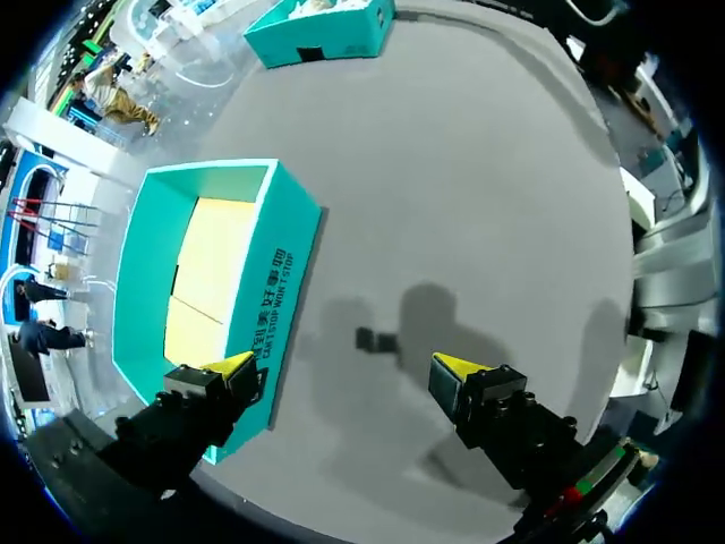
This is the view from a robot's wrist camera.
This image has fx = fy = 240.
Operator: Tell me by how much the spot at (x=412, y=417) is farther from the camera than the spot at (x=258, y=296).
Robot: About 4.3 cm
Operator: Estimate how far the spot at (x=301, y=204) lies from the spot at (x=424, y=172) in the physical scene.
Robot: About 18.3 cm
Operator: Tell me the distance between the camera and the spot at (x=424, y=172).
Robot: About 32.2 cm
Operator: Please identify which of the spot at (x=307, y=325) and the spot at (x=301, y=204) is nearest the camera.
Robot: The spot at (x=301, y=204)
Operator: Tell me the distance between the camera and the spot at (x=445, y=424).
Robot: About 26.8 cm
Operator: What is the distance between the spot at (x=445, y=424) and the spot at (x=307, y=325), measured point to point?
Robot: About 24.7 cm
Operator: What depth would a depth sensor at the camera report for the spot at (x=514, y=244)?
Robot: About 28.2 cm
